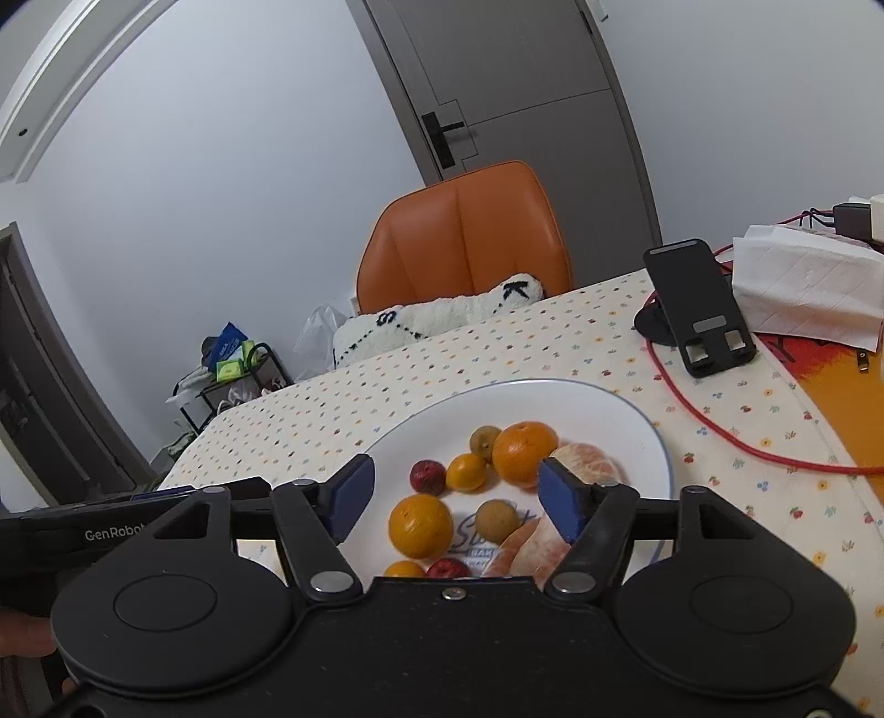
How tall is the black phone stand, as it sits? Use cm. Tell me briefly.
The black phone stand stands 6.8 cm high.
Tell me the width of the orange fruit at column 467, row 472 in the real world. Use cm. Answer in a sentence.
The span of the orange fruit at column 467, row 472 from edge to edge is 2.6 cm.
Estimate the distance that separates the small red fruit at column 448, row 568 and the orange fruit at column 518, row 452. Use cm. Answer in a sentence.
The distance separating the small red fruit at column 448, row 568 and the orange fruit at column 518, row 452 is roughly 7.6 cm.
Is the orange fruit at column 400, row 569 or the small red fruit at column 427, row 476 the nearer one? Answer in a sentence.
Out of the orange fruit at column 400, row 569 and the small red fruit at column 427, row 476, closest to the camera is the orange fruit.
